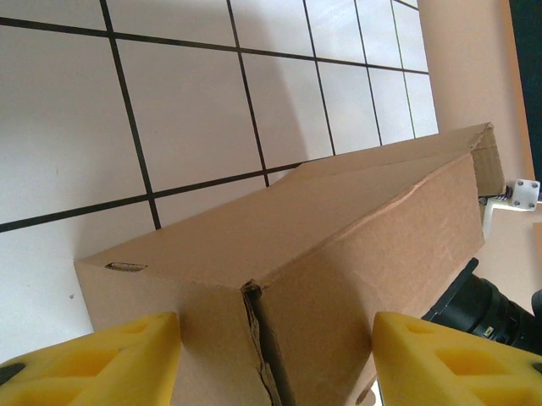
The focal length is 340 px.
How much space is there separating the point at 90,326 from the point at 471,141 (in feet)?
0.772

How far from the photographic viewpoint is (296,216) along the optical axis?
12.3 cm

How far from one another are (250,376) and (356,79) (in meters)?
0.372

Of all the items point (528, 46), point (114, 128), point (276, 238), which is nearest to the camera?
point (276, 238)

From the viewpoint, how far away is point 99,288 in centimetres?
14.7

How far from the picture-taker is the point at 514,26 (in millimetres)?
481

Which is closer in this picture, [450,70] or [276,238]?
[276,238]

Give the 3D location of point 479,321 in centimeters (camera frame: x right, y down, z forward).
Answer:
(14.5, 8.1, 22.9)

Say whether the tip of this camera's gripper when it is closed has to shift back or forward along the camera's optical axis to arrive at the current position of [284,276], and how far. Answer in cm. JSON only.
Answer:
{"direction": "back", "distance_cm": 1.8}

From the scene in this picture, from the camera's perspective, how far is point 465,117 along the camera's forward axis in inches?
21.38

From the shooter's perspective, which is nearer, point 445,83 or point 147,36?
point 147,36

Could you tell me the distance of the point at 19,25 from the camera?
170mm

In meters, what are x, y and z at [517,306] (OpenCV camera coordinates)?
(0.180, 0.074, 0.242)

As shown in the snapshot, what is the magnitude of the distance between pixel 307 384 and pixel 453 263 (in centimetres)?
9.9

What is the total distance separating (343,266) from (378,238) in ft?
0.064

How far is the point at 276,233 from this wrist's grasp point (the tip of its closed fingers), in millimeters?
29

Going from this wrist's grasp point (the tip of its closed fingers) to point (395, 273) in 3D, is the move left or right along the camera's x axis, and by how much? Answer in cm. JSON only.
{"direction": "right", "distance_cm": 4.0}

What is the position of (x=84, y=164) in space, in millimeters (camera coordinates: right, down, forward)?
(-103, -23, 186)

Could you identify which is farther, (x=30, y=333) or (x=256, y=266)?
(x=30, y=333)

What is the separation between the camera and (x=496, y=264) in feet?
1.823

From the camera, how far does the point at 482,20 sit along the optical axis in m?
0.504

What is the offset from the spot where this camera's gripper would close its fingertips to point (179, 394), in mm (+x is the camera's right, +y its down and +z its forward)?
(-29, 25, 10)

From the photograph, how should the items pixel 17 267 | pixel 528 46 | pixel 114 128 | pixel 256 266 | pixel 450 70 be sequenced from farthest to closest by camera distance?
1. pixel 450 70
2. pixel 528 46
3. pixel 114 128
4. pixel 17 267
5. pixel 256 266

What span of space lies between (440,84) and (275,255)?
23.22 inches

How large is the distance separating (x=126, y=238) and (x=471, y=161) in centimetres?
19.1

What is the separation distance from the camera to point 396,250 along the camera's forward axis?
111 mm

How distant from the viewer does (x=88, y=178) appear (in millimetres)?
186
